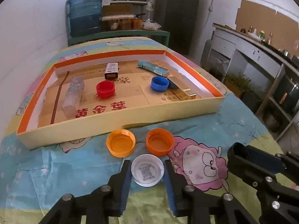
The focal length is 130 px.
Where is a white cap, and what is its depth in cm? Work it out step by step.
Pixel: (147, 173)
Edge pixels: (147, 153), (147, 187)
Apparent size = 187 - 153 = 34 px
Real size ~ 3.2 cm
Depth = focal length * real size / apparent size = 130 * 3.2 / 34 = 12.2 cm
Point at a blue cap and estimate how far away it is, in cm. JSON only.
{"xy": [159, 83], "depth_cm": 22.2}
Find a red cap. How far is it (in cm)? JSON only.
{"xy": [105, 89], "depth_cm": 19.6}
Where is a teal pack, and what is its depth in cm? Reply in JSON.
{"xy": [153, 68], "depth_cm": 25.2}
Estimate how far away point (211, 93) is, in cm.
20.2
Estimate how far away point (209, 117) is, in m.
0.188
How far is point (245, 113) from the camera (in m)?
0.214
